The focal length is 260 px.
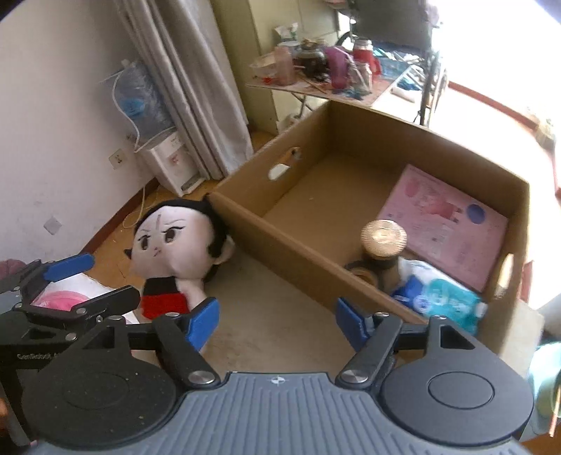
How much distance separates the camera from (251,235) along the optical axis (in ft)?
1.03

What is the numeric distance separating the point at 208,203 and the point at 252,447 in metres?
0.33

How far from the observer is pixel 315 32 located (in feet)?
3.70

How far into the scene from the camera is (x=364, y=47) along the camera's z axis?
678 millimetres

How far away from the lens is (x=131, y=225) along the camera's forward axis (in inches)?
51.75

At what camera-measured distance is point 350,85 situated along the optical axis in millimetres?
778

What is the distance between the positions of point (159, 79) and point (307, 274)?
104.2cm

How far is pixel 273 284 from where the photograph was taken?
0.35 m

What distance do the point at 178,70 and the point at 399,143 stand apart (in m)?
0.93

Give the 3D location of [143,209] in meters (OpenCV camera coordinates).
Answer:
(-0.762, -0.167, 1.357)

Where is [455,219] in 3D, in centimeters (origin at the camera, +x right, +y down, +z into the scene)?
(26.1, -2.8, 31.3)

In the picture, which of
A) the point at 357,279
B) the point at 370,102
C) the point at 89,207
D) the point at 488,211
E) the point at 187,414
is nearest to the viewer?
the point at 187,414

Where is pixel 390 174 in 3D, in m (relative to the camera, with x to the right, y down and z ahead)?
(0.197, -0.111, 0.408)

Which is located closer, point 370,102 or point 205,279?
point 205,279

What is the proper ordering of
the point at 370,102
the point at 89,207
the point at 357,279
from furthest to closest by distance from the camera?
1. the point at 89,207
2. the point at 370,102
3. the point at 357,279

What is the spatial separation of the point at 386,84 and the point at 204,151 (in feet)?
2.83

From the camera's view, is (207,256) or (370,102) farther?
(370,102)

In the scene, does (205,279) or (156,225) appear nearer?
(156,225)

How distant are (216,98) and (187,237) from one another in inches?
37.92

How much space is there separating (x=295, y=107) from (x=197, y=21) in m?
0.80

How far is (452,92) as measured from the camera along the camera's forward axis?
4.943 feet

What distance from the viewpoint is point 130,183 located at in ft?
4.23

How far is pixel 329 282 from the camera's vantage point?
0.26m
